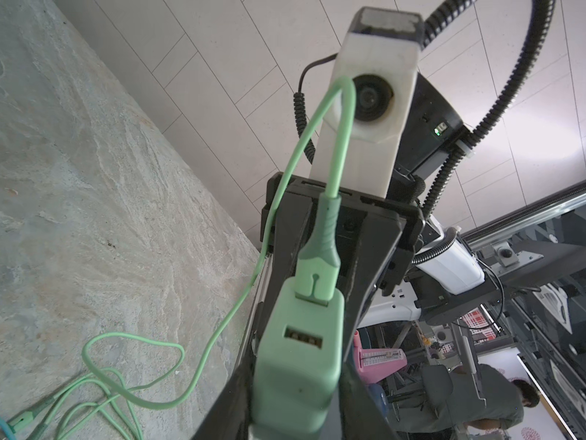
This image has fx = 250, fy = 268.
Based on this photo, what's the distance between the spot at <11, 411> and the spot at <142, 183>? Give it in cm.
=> A straight line from the spot at <11, 411> to the spot at <142, 183> would be 33.9 cm long.
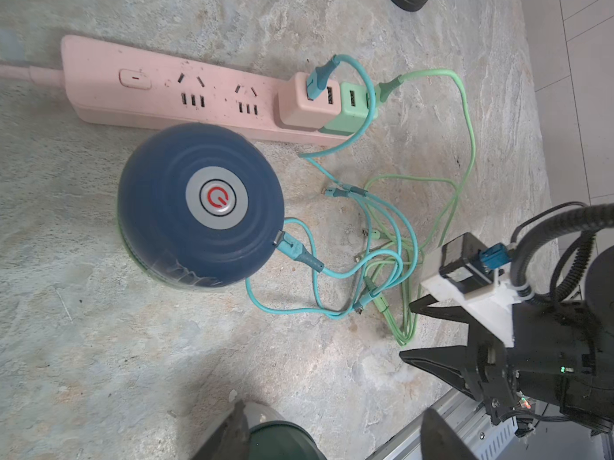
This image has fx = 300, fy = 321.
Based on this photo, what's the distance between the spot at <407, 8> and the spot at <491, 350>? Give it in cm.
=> A straight line from the spot at <407, 8> to the spot at <491, 350> would be 41.0 cm long.
